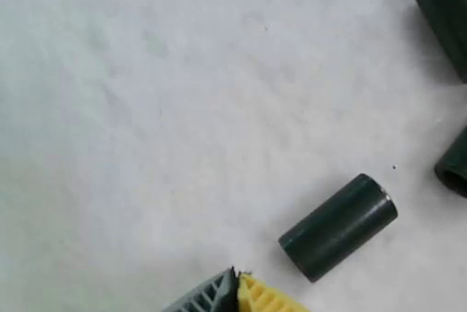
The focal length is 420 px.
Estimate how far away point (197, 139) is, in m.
0.16
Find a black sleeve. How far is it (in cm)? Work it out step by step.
Pixel: (338, 228)
Edges: (294, 262), (385, 190)
Size in pixels = √((385 - 294)² + (262 - 190)²) = 116 px
True size ≈ 3.8 cm
Distance from the camera = focal length × true size / size in pixels = 420 × 3.8 / 116 = 13.8 cm
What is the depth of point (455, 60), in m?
0.15
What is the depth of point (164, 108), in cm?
16.2
